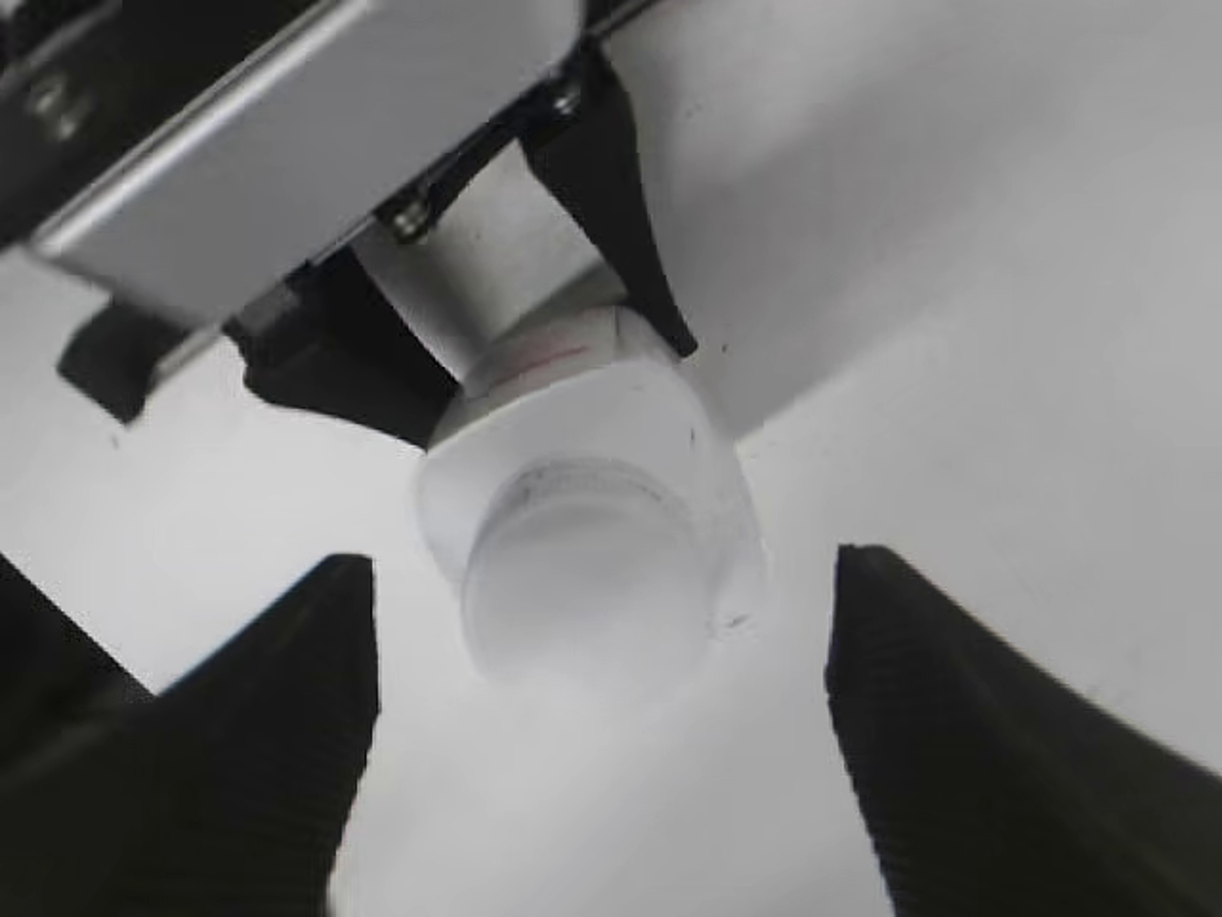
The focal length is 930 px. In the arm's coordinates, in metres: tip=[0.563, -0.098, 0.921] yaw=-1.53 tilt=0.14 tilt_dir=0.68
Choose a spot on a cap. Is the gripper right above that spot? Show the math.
Cap: pixel (583, 572)
Spot straight below the gripper: (617, 527)
Offset right in the image ≈ -0.005 m
Offset up in the image ≈ -0.007 m
Image right, in the arm's axes = (cos(yaw), sin(yaw)) = (cos(-1.53), sin(-1.53)) = (0.041, -0.999)
Image up, in the arm's axes = (-sin(yaw), cos(yaw)) = (0.999, 0.041)
Move = offset right * image right + offset up * image up = -0.005 * (0.041, -0.999) + (-0.007) * (0.999, 0.041) = (-0.007, 0.005) m
Goal = tip + move = (0.563, -0.098) + (-0.007, 0.005) = (0.556, -0.093) m
Length of the move = sqrt((-0.007)^2 + 0.005^2) = 0.009 m
Lined up (within 0.02 m)? 0.009 < 0.02, so yes
